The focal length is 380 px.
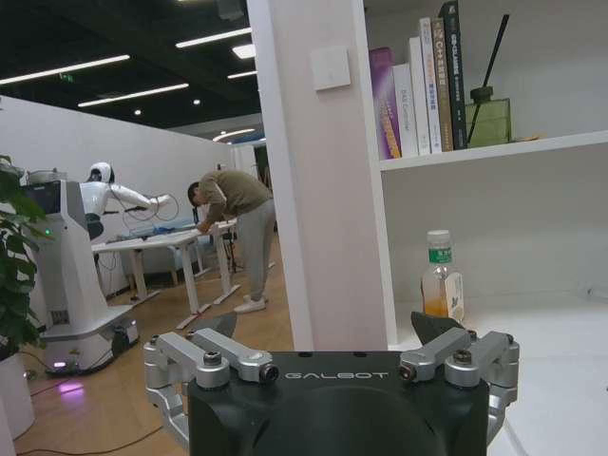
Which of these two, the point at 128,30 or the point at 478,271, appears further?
the point at 128,30

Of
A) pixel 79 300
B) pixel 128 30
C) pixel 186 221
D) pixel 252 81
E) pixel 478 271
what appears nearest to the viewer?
pixel 478 271

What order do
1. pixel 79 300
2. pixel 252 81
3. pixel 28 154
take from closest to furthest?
pixel 79 300
pixel 28 154
pixel 252 81

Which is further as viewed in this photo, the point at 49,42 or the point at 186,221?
the point at 49,42

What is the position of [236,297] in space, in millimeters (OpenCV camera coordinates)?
(-700, 652, 3780)

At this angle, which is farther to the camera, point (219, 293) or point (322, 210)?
point (219, 293)

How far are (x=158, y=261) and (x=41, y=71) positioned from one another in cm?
329.3

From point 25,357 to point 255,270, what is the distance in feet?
6.08

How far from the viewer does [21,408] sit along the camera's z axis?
1901 millimetres

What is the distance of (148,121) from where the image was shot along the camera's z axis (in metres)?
6.13

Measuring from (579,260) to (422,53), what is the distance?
595 millimetres

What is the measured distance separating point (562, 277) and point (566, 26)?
0.55 m

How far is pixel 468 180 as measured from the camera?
86.1 centimetres

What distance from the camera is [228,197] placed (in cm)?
292.2

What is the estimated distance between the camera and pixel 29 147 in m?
3.53

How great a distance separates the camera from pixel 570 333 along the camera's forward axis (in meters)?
0.66

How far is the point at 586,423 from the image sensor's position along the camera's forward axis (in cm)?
43.4

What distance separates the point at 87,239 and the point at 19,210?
0.67m

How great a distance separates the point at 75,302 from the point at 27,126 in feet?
7.08

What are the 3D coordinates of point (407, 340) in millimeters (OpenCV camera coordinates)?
(196, 207, 719)

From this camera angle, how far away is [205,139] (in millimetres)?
6357

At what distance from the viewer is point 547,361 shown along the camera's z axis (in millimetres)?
565

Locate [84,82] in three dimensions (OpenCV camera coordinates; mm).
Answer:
(-3382, -2313, 5671)
